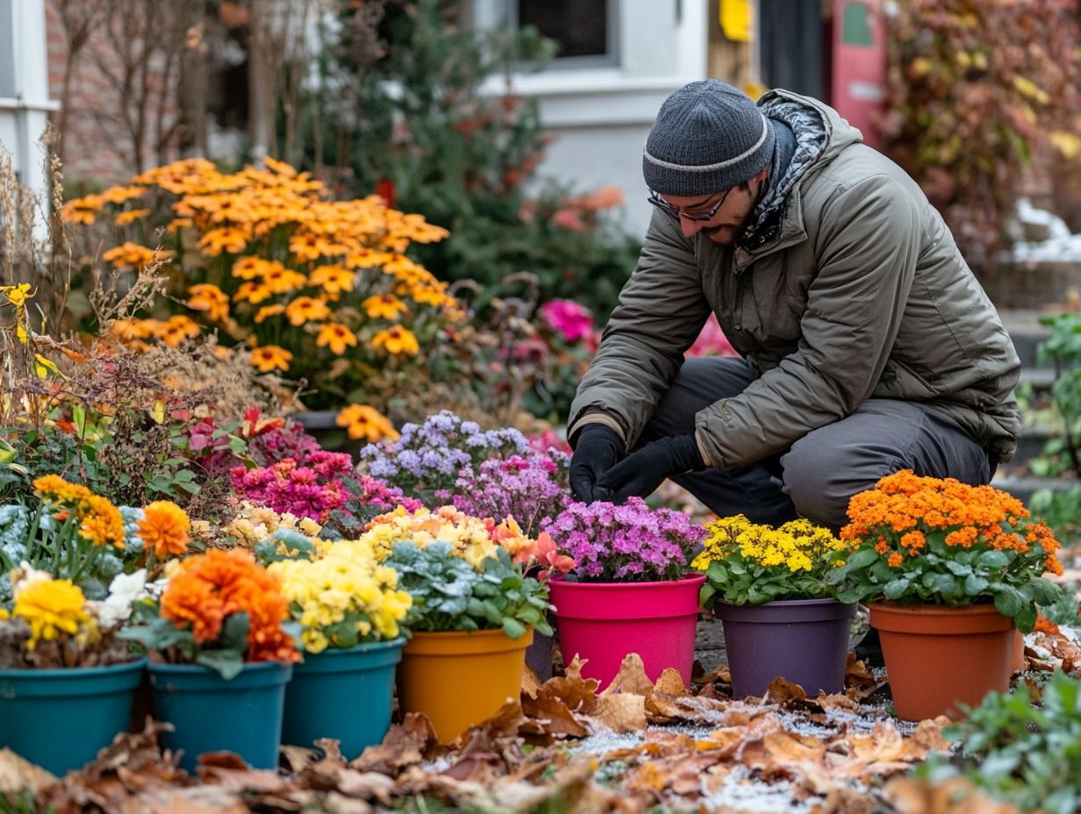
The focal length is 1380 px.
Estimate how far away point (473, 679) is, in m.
2.50
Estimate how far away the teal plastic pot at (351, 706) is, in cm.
234.8
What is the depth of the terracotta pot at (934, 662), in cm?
271.1
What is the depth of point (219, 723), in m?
2.17
